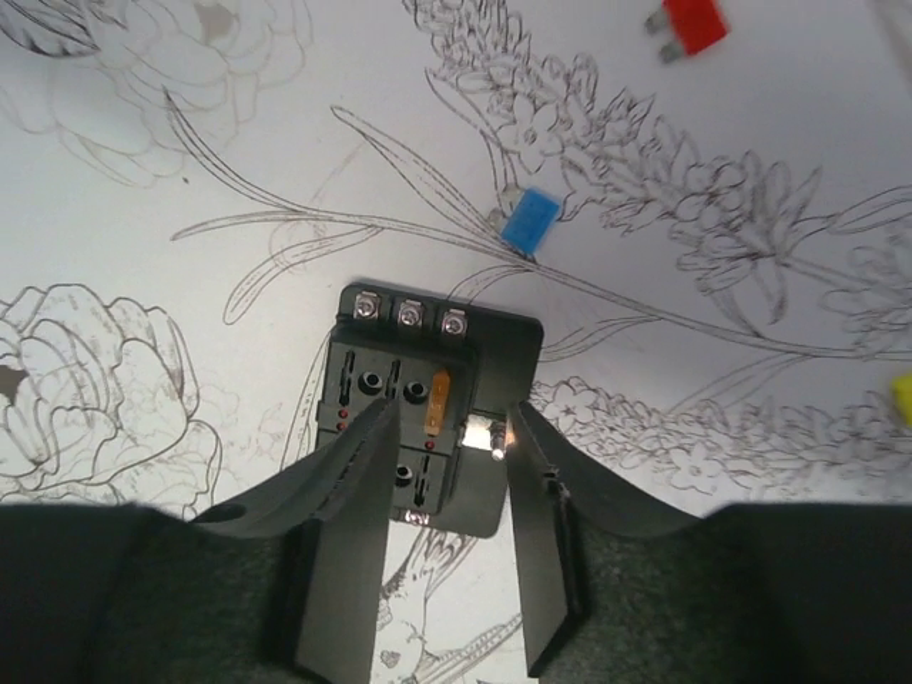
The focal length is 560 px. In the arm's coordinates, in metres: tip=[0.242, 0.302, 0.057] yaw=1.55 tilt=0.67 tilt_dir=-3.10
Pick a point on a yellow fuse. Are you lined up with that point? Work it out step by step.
Yellow fuse: pixel (442, 378)
Going straight down, the gripper lands at: (446, 387)
Error right in the picture ≈ -0.001 m
Error up in the picture ≈ 0.002 m
Picture right, in the arm's axes = (cos(yaw), sin(yaw)) = (cos(1.55), sin(1.55)) = (0.021, 1.000)
Picture up, in the arm's axes = (-sin(yaw), cos(yaw)) = (-1.000, 0.021)
Move = error right × picture right + error up × picture up = -0.001 × (0.021, 1.000) + 0.002 × (-1.000, 0.021) = (-0.002, -0.001) m
New position = tip + move = (0.242, 0.302) + (-0.002, -0.001) = (0.240, 0.301) m
Length of the move = √((-0.002)² + (-0.001)²) = 0.002 m
Lined up (within 0.02 m)? 0.002 < 0.02, so yes
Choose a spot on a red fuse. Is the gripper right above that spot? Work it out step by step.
Red fuse: pixel (698, 24)
Going straight down, the gripper lands at: (446, 387)
Error right in the picture ≈ 0.075 m
Error up in the picture ≈ 0.107 m
Picture right, in the arm's axes = (cos(yaw), sin(yaw)) = (cos(1.55), sin(1.55)) = (0.021, 1.000)
Picture up, in the arm's axes = (-sin(yaw), cos(yaw)) = (-1.000, 0.021)
Move = error right × picture right + error up × picture up = 0.075 × (0.021, 1.000) + 0.107 × (-1.000, 0.021) = (-0.105, 0.077) m
New position = tip + move = (0.242, 0.302) + (-0.105, 0.077) = (0.137, 0.379) m
Length of the move = √((-0.105)² + 0.077²) = 0.130 m
Lined up (within 0.02 m)? 0.130 ≥ 0.02, so no
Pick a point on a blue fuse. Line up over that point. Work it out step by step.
Blue fuse: pixel (536, 213)
Going straight down, the gripper lands at: (446, 387)
Error right in the picture ≈ 0.028 m
Error up in the picture ≈ 0.052 m
Picture right, in the arm's axes = (cos(yaw), sin(yaw)) = (cos(1.55), sin(1.55)) = (0.021, 1.000)
Picture up, in the arm's axes = (-sin(yaw), cos(yaw)) = (-1.000, 0.021)
Move = error right × picture right + error up × picture up = 0.028 × (0.021, 1.000) + 0.052 × (-1.000, 0.021) = (-0.051, 0.029) m
New position = tip + move = (0.242, 0.302) + (-0.051, 0.029) = (0.191, 0.331) m
Length of the move = √((-0.051)² + 0.029²) = 0.059 m
Already lined up (within 0.02 m)? 0.059 ≥ 0.02, so no
